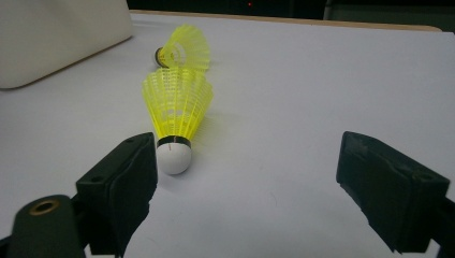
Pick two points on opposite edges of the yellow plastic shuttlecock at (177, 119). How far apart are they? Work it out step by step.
Physical size ≈ 8.5 cm
Edges: (177, 68), (177, 173)
Size in the image = 173 − 68 = 105 px
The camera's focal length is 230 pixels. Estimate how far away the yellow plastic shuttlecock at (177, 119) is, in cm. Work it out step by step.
Distance from the camera = focal length × physical size / size in the image = 230 × 8.5 / 105 = 18.6 cm
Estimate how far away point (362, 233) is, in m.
0.138
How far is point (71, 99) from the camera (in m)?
0.288
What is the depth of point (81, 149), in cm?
21.5
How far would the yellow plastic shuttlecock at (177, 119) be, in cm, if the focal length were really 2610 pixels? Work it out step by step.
Distance from the camera = focal length × physical size / size in the image = 2610 × 8.5 / 105 = 211.3 cm
